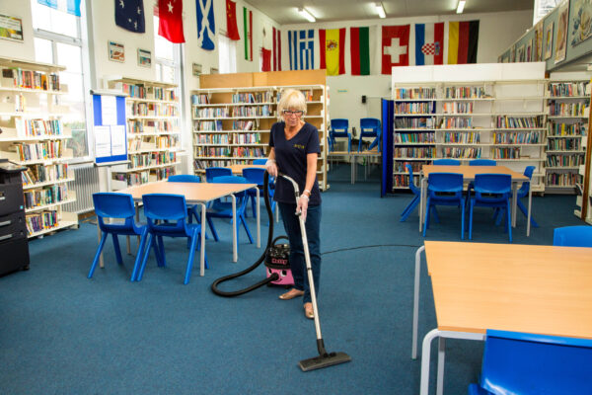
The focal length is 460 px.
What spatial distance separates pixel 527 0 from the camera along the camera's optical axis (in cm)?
1209

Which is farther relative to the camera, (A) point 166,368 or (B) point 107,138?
(B) point 107,138

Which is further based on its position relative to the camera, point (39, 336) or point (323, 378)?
point (39, 336)

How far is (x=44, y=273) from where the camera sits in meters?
4.38

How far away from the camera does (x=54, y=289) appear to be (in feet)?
12.9

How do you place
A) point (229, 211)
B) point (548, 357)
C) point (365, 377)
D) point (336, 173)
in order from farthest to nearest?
point (336, 173)
point (229, 211)
point (365, 377)
point (548, 357)

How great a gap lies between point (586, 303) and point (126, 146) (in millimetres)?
6595

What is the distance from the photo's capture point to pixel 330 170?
43.8ft

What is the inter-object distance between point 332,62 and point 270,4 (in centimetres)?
290

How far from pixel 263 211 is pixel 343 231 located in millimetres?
1744

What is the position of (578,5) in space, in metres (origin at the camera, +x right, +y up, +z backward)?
(4.23, 2.87, -6.84)

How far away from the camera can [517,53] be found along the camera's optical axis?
11141 millimetres

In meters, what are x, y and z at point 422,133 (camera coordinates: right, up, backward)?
(2.59, 1.30, -9.31)

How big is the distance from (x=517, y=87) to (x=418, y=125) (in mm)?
1997

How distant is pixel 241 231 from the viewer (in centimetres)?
597

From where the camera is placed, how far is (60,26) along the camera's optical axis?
664cm

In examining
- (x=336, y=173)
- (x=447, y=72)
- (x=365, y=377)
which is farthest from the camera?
(x=336, y=173)

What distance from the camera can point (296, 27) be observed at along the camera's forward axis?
48.5 feet

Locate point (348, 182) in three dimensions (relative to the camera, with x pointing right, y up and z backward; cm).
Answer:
(128, 37, -1109)

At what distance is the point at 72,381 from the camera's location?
2492 mm

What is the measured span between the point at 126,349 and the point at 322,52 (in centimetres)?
1312

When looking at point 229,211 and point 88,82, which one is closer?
point 229,211

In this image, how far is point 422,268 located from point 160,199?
8.27ft
